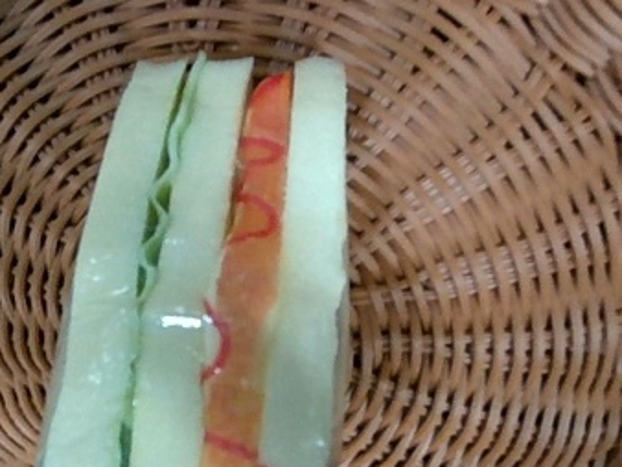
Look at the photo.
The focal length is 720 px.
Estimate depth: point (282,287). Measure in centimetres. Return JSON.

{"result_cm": 12.9}

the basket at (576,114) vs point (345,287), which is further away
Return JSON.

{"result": "basket at (576,114)"}

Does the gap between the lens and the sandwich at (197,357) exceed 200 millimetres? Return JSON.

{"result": false}

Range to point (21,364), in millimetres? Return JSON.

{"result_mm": 211}

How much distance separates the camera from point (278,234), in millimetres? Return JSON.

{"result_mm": 133}

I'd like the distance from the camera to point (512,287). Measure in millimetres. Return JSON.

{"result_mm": 185}

